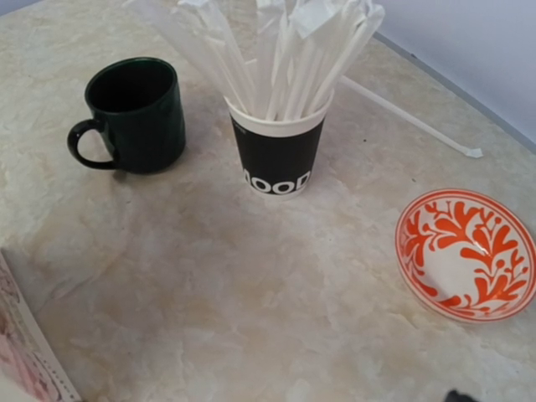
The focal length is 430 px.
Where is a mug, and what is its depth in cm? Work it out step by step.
Location: (132, 98)
Opposite edges: (123, 170), (135, 57)
Size in pixels = sqrt((135 - 123)^2 + (170 - 57)^2) = 114 px
Physical size ≈ 11.4 cm
Distance = focal length * physical size / size in pixels = 430 * 11.4 / 114 = 43.0 cm
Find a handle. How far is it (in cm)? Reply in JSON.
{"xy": [85, 126], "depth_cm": 36.4}
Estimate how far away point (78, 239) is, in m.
0.377
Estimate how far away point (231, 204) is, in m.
0.399
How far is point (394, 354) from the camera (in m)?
0.308
